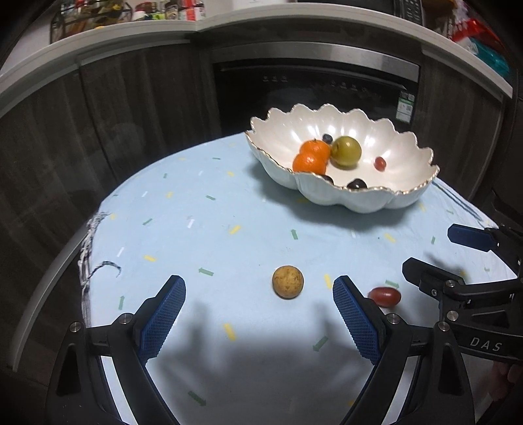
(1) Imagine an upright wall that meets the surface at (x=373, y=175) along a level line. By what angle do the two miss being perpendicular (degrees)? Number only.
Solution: 5
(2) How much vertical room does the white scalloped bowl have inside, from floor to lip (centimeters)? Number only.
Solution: 6.0
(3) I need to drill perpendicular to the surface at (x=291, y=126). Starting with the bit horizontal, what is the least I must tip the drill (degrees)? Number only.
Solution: 41
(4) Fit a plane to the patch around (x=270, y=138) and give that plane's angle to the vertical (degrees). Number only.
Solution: 38
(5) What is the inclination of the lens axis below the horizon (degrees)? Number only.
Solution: 43
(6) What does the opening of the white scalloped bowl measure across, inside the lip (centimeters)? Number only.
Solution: 27.0
